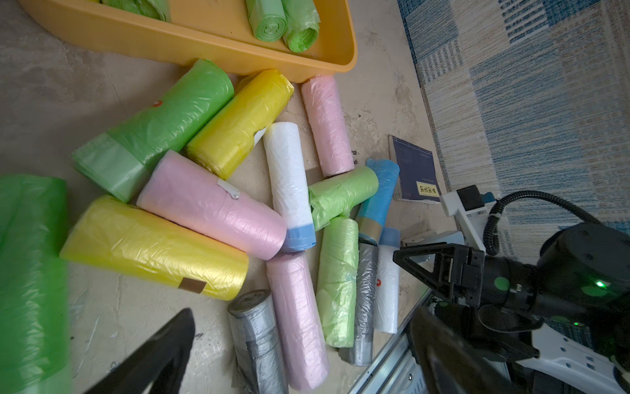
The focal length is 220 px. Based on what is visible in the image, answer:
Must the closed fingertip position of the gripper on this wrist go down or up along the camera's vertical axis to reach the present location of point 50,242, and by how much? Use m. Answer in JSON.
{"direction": "up", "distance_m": 0.019}

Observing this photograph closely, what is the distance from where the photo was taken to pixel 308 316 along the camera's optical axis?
239 mm

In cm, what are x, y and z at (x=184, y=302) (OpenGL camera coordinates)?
(-11.4, -10.0, -20.9)

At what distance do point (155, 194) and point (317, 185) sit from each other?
6.92 inches

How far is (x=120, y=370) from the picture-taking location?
0.208ft

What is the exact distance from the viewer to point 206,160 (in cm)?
20.3

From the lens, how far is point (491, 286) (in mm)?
256

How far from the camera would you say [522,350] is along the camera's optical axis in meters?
0.331

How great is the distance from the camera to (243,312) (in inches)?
8.09

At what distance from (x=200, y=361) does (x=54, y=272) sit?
0.455ft

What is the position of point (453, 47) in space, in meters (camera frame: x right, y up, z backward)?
(0.393, 0.355, -0.577)

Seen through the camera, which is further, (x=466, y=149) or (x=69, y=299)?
(x=466, y=149)

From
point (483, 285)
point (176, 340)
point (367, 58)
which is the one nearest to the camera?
point (176, 340)

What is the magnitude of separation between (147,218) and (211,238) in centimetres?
5.3

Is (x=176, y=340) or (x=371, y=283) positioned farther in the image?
(x=371, y=283)

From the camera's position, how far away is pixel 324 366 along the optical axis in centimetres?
23.9

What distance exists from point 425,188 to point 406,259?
9.80 inches

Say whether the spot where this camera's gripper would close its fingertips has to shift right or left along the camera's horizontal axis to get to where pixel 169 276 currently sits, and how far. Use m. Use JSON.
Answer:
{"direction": "left", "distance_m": 0.106}

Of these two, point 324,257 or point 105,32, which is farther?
point 324,257

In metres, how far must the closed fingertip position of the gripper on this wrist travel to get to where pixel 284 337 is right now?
0.170

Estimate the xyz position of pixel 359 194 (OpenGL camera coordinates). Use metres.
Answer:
(0.079, -0.005, -0.315)

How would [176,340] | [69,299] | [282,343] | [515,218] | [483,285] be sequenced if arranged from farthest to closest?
[515,218] → [483,285] → [282,343] → [69,299] → [176,340]

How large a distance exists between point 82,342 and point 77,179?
119mm

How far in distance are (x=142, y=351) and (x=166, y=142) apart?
16.0cm

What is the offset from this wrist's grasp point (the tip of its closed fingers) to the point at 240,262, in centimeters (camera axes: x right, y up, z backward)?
(-6.0, -1.2, -11.0)

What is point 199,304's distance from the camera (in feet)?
0.711

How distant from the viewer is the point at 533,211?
1.753 feet
